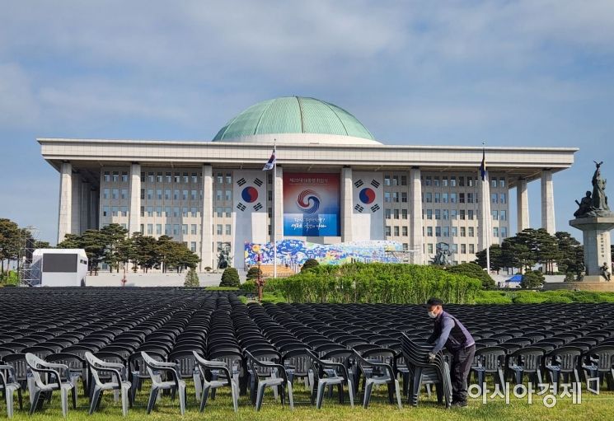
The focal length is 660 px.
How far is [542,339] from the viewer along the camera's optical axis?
14445mm

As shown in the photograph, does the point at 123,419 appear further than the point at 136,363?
No

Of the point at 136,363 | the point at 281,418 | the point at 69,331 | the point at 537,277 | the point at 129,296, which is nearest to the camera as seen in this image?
the point at 281,418

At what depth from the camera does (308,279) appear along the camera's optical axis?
43656 mm

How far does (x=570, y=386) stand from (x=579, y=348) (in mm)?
792

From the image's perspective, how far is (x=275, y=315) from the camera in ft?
75.9

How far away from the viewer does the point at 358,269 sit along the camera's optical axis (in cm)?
4622

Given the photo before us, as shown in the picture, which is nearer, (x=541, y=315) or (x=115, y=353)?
(x=115, y=353)

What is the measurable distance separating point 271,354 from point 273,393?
1.22 m

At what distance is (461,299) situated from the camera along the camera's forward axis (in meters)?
42.6

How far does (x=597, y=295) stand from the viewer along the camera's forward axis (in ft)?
139

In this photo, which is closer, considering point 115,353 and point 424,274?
point 115,353

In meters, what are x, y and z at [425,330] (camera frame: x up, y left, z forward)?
(-3.01, -2.97, 16.52)

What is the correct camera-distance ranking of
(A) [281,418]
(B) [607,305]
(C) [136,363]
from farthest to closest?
1. (B) [607,305]
2. (C) [136,363]
3. (A) [281,418]

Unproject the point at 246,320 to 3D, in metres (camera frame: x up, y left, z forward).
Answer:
(-3.27, 1.80, 19.67)

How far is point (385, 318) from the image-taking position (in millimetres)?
22031

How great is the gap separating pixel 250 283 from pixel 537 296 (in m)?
24.3

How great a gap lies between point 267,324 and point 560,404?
883 cm

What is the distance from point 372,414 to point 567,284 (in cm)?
4464

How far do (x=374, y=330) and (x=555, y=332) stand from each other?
4417mm

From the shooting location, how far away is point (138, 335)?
49.0 ft

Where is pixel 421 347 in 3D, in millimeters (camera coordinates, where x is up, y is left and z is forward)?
(-2397, -2007, 11547)

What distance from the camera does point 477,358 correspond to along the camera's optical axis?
43.1ft
